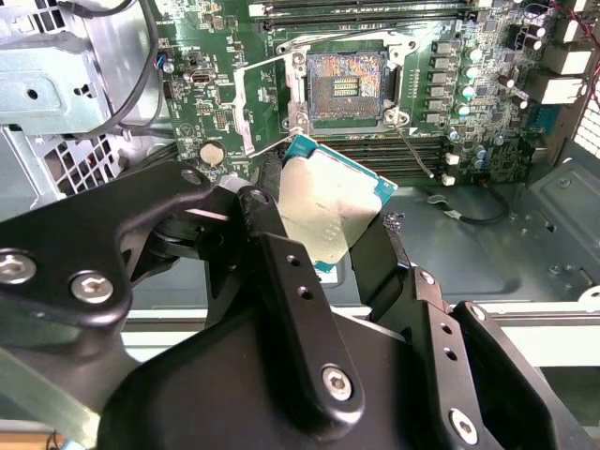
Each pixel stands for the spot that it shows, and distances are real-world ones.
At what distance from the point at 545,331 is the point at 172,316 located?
0.731 ft

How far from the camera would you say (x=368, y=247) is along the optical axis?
0.480 feet

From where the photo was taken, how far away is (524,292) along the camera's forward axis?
9.13 inches

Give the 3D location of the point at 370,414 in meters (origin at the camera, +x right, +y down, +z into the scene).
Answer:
(0.013, 0.035, 0.068)

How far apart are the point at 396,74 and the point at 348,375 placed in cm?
26.2

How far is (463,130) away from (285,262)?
27.1 cm

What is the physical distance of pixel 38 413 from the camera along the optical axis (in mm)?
57

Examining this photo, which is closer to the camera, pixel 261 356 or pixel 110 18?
pixel 261 356

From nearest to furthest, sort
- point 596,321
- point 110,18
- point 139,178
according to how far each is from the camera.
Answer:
point 139,178 → point 596,321 → point 110,18

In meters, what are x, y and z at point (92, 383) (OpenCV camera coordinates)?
(-0.032, 0.025, 0.057)

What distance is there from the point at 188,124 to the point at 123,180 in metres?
0.235

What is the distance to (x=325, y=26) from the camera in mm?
261

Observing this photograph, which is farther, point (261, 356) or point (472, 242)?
point (472, 242)

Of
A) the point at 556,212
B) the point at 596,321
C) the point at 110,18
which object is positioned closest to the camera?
the point at 596,321

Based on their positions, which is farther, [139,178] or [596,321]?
[596,321]

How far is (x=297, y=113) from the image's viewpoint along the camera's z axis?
0.960 ft

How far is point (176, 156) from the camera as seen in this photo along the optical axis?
1.117 feet

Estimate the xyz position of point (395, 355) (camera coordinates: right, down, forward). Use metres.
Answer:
(0.022, 0.031, 0.086)

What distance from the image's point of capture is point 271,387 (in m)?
0.063

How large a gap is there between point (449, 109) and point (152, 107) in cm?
24.5

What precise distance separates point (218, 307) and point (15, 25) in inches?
9.55

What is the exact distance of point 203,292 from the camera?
23.4 cm

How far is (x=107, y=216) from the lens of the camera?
0.250 ft
